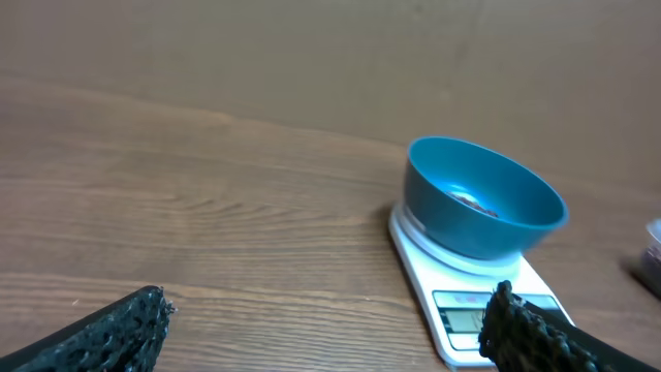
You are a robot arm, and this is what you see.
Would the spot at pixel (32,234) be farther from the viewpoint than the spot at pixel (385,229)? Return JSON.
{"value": false}

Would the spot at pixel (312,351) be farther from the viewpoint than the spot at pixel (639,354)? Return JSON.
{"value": false}

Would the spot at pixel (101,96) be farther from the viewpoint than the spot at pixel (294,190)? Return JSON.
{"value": true}

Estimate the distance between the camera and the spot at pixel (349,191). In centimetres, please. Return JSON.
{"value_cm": 46.1}

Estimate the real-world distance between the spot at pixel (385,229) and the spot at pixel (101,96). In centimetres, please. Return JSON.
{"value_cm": 47.6}

